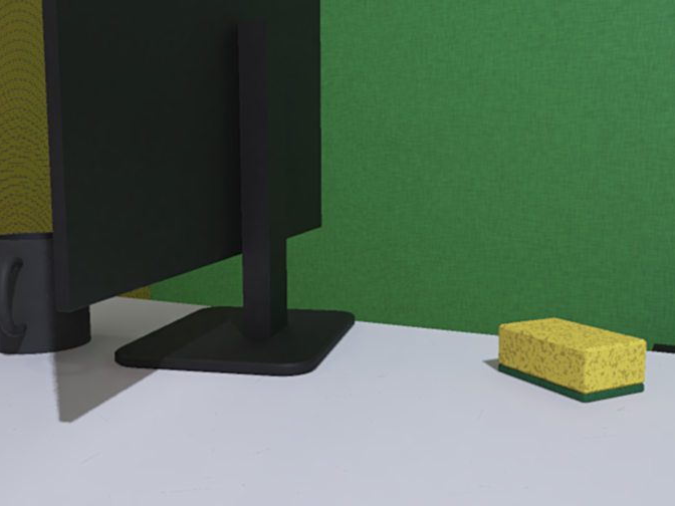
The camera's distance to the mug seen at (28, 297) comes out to 604 mm.
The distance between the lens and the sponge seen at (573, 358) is 487 mm.
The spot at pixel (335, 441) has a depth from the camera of 413 mm.
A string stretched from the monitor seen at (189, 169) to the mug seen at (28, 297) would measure 206 mm.
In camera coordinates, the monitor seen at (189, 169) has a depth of 512 mm.
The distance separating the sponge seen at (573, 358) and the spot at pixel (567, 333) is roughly 37 mm.
